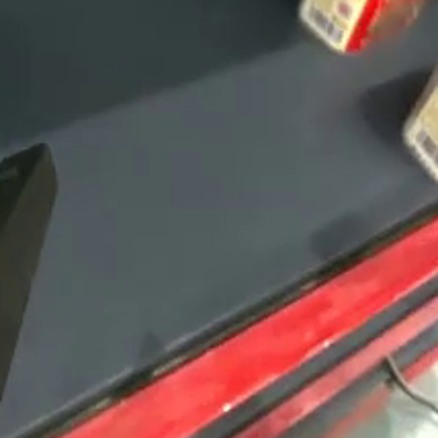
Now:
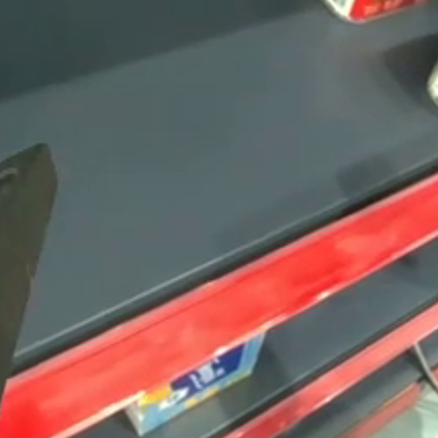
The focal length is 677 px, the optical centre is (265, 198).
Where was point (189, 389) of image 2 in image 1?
hidden
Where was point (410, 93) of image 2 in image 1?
[385, 141]
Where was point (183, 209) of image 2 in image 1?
[152, 282]
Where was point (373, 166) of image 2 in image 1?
[349, 225]
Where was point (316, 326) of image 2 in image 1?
hidden
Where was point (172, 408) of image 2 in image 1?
hidden
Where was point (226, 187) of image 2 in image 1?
[196, 255]
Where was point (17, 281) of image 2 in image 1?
on the gripper
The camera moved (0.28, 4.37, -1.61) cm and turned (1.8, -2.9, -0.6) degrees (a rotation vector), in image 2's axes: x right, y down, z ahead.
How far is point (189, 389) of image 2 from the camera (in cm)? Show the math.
Same point in image 1: hidden, so can't triangulate
Depth ≈ 62.4 cm
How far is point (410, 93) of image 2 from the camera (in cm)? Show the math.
Same point in image 1: (385, 141)
Lens distortion: small
Corrected for the turn = (385, 141) rotated by (-1.8, 2.9, 0.6) degrees = (421, 163)
Shift in y = 163 - 93 = 70 px
Pixels from centre = 163 - 198 = -35 px
Depth = (focal length * move down - pixels from centre * move ahead) / shift = (677 * 4.37 - (-35) * (-1.61)) / 70 = (2958.49 - 56.35) / 70 = 2902.14 / 70 = 41.5 cm
